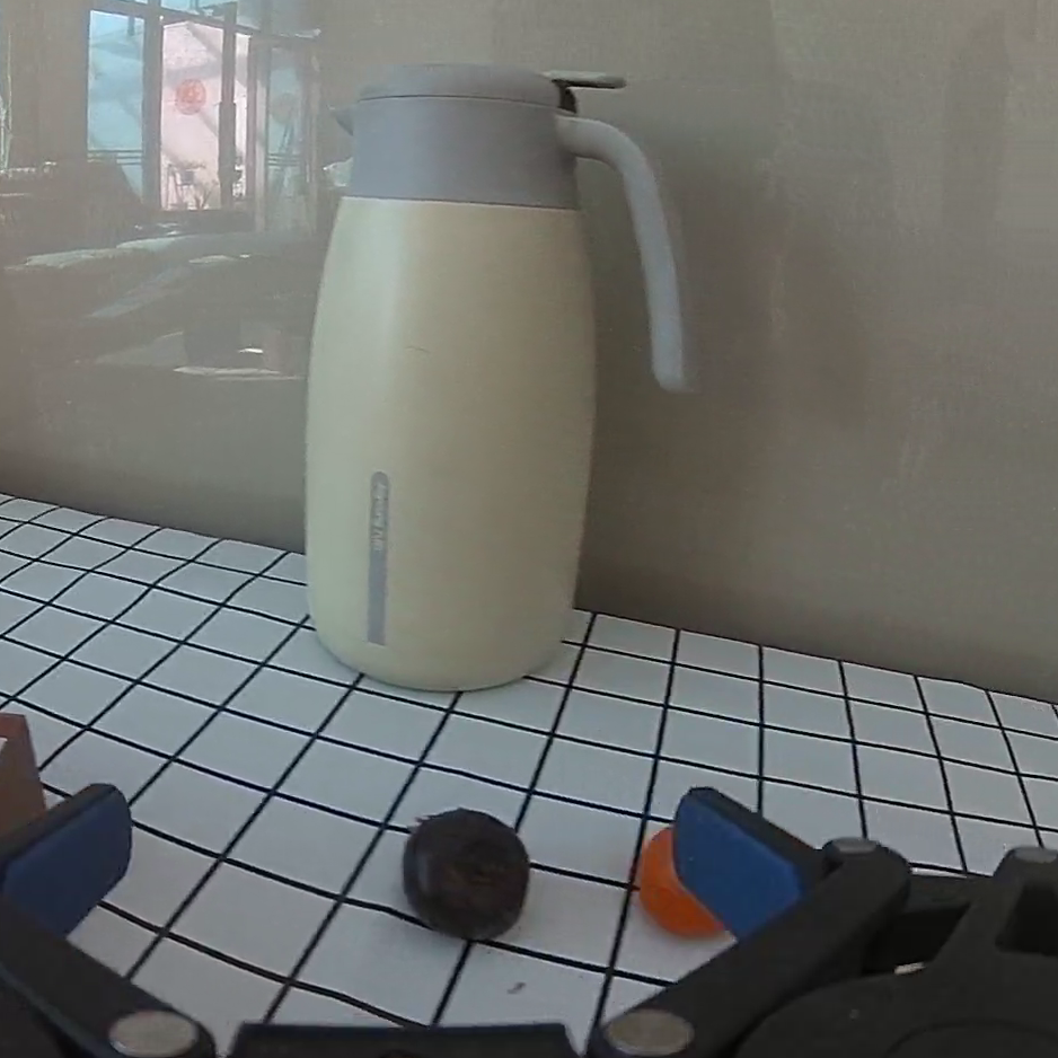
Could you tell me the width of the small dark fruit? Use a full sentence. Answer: From the image, the width of the small dark fruit is estimated at 41 mm.
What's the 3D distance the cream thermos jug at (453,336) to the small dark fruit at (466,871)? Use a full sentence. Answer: A straight line from the cream thermos jug at (453,336) to the small dark fruit at (466,871) would be 196 mm long.
